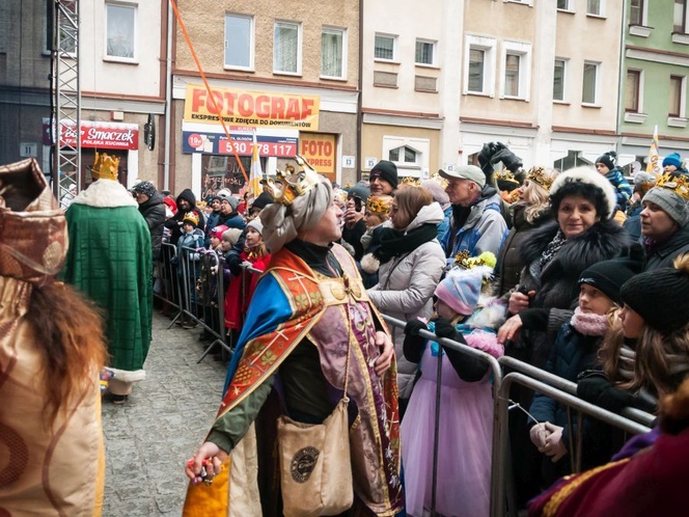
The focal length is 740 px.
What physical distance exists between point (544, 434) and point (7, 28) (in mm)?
5065

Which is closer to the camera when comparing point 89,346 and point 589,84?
point 89,346

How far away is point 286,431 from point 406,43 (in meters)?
22.2

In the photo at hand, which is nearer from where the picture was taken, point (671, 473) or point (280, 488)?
point (671, 473)

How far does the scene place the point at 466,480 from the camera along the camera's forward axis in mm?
3932

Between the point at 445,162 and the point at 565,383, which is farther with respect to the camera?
the point at 445,162

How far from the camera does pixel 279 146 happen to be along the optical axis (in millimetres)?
22308

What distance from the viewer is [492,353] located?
4.04 metres

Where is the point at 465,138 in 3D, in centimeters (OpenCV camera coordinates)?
(408, -405, 2504)

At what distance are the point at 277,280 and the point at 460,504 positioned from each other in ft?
5.64

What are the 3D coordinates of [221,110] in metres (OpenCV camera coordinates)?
(-3.53, -4.24, 21.36)

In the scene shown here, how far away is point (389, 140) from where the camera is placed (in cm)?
2375

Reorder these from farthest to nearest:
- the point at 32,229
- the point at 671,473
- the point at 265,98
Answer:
the point at 265,98, the point at 32,229, the point at 671,473

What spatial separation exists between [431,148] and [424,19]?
13.7 feet

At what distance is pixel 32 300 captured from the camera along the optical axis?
2.16 m

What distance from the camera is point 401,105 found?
23948mm

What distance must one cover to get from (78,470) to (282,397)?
1.08 meters

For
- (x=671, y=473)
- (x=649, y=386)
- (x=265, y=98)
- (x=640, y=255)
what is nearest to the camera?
(x=671, y=473)

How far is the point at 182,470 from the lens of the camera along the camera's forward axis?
16.7ft

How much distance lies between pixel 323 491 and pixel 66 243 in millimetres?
1504

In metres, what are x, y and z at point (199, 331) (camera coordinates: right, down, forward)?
(-1.95, 0.99, 10.05)

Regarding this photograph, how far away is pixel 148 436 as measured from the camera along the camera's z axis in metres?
5.74

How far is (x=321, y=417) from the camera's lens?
316cm
